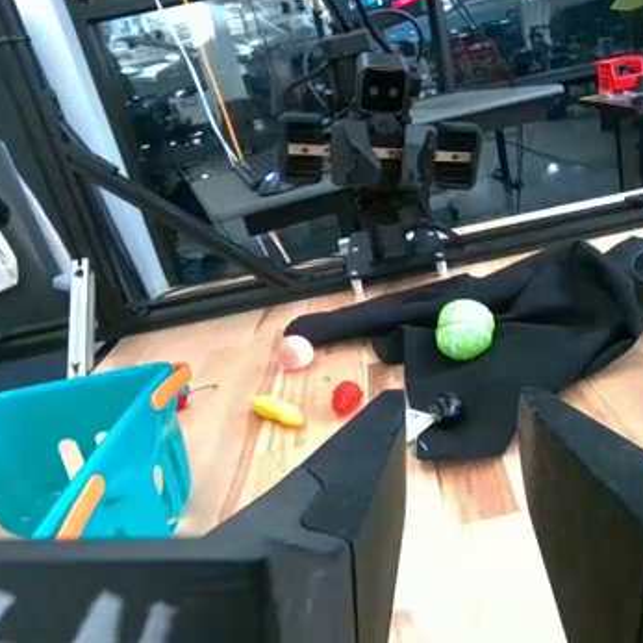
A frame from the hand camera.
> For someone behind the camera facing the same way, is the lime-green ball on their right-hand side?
Yes.
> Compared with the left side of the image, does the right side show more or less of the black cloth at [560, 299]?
More.
